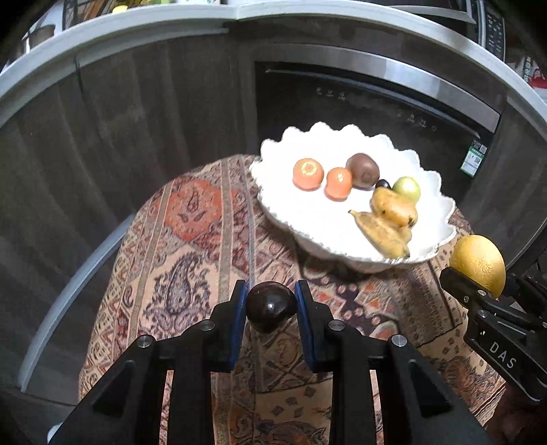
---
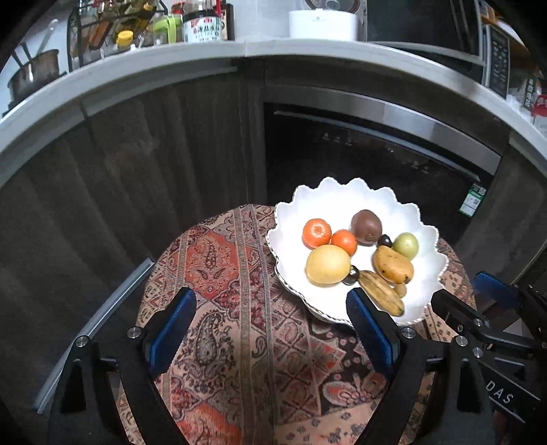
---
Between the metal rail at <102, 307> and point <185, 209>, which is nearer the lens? The metal rail at <102, 307> sits closer.
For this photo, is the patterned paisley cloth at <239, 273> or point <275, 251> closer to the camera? Should be point <275, 251>.
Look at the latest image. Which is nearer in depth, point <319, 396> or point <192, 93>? Point <319, 396>, by the look of it.
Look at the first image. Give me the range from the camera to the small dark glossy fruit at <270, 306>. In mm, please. Estimated at 103 millimeters.
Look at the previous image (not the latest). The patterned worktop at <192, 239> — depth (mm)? Looks like 260 millimeters.
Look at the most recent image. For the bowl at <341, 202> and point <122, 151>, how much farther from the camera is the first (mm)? My estimate is 116 millimeters.
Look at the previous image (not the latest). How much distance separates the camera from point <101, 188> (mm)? The camera is 279 millimeters from point <101, 188>.
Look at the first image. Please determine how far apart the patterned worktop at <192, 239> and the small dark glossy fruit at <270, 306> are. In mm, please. My estimate is 190 millimeters.
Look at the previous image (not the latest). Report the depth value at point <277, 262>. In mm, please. Looks like 240 millimeters.
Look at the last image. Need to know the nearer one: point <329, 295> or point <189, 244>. It looks like point <329, 295> is nearer.
